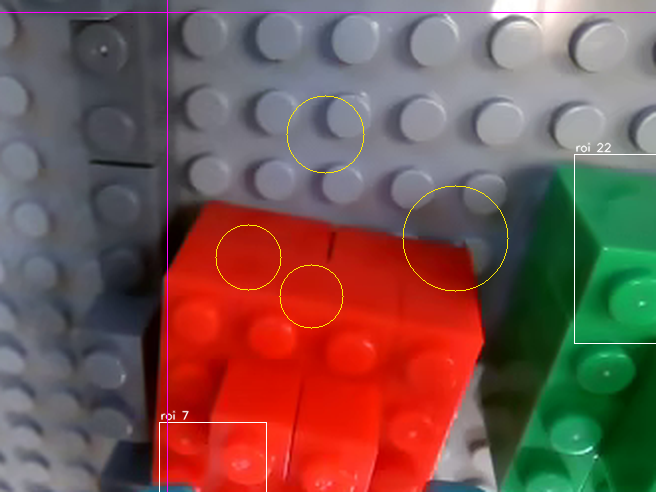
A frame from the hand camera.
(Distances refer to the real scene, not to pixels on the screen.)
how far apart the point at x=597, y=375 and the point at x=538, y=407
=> about 7 mm
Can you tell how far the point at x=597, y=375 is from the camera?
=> about 68 mm
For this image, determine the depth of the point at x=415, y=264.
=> about 74 mm
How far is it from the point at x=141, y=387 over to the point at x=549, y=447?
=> about 44 mm
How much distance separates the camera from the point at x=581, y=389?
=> about 70 mm
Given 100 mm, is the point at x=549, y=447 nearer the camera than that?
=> yes
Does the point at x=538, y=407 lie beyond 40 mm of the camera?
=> yes
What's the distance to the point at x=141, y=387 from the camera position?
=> about 76 mm
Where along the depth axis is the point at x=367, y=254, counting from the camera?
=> about 74 mm
